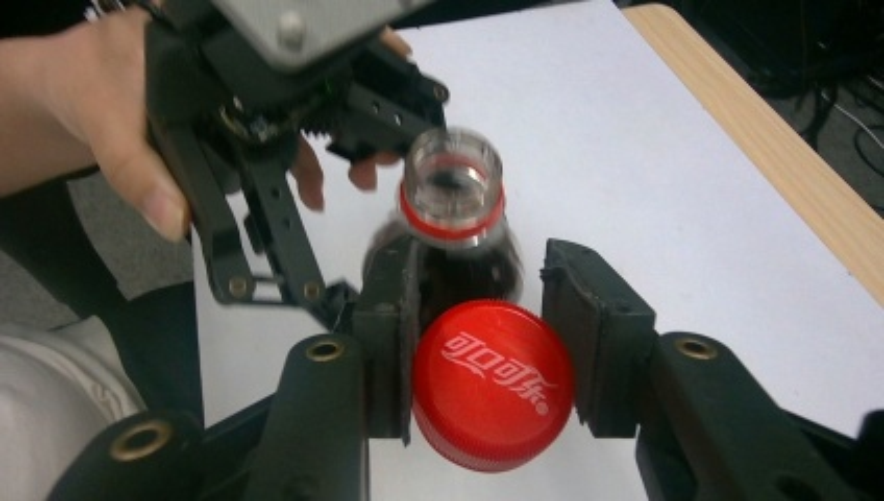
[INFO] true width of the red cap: 2.6 cm
